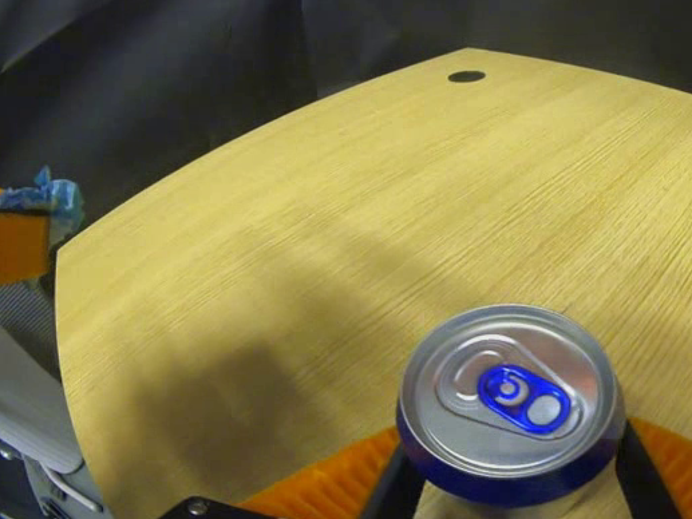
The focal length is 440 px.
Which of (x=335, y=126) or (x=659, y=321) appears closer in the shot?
(x=659, y=321)

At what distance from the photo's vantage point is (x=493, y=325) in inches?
4.36

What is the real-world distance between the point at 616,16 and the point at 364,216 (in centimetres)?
43.0

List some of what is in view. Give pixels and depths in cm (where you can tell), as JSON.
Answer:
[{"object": "blue pop can", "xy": [510, 409], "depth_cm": 9.7}, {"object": "paper", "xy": [42, 195]}]

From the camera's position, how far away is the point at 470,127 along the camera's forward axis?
408 millimetres

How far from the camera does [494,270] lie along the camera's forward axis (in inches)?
9.92

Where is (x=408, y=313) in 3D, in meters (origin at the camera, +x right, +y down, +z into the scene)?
(0.036, 0.036, 0.248)

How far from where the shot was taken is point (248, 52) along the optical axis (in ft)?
2.205

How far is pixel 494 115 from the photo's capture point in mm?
418

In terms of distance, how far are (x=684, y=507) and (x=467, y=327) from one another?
3.20 inches

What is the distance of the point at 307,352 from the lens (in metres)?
0.251

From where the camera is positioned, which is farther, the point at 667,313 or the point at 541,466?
the point at 667,313

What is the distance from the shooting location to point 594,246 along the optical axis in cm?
23.9

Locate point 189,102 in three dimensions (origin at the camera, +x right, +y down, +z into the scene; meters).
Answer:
(-0.315, -0.305, 0.709)

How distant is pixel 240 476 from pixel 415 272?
0.585 ft

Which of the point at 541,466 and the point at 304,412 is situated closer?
the point at 541,466

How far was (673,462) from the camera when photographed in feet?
0.277

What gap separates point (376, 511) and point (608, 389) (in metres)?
0.071
